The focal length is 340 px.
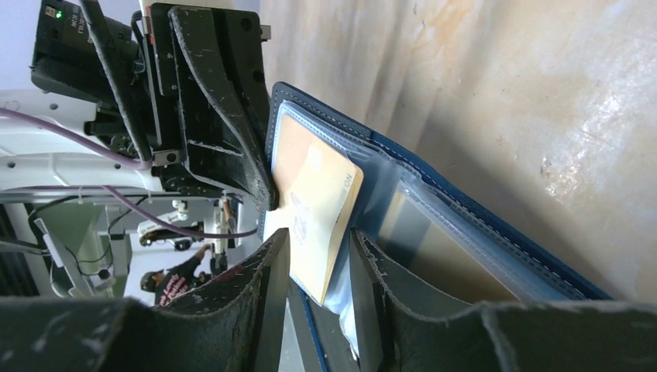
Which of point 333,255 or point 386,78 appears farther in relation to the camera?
point 386,78

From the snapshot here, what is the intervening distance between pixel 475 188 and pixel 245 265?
0.292 ft

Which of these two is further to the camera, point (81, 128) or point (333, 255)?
point (81, 128)

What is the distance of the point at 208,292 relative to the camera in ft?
0.256

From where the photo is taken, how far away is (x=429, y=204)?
0.112 m

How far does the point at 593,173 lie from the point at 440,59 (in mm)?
81

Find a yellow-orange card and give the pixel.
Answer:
[321,210]

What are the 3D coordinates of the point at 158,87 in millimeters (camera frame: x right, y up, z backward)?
(-104, 62, -203)

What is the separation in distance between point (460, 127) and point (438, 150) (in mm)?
16

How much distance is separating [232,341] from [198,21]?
18.5 centimetres

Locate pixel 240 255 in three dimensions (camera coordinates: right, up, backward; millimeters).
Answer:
(-219, -167, -833)

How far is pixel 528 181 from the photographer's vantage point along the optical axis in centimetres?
10.7

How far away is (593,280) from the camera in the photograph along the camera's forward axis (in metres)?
0.089

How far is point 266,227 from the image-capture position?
0.199 meters

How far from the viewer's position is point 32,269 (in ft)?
11.014

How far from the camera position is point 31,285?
11.159ft

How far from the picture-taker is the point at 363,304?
0.333 feet

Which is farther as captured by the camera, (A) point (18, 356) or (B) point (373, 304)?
(B) point (373, 304)
